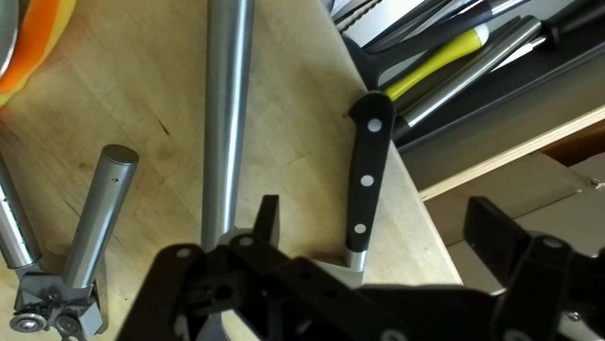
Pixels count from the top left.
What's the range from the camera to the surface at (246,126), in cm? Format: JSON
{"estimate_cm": 20.7}
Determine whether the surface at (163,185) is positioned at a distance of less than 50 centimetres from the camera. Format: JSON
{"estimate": true}
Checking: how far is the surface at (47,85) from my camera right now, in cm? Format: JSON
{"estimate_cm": 20.1}
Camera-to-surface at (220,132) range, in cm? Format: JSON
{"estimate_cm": 18.7}
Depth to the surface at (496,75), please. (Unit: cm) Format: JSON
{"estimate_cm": 35.2}
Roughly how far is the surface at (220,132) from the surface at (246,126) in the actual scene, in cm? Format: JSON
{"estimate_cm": 2.3}
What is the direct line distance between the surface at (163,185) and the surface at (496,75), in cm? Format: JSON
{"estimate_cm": 33.1}
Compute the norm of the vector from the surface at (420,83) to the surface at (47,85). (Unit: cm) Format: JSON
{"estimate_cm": 31.5}
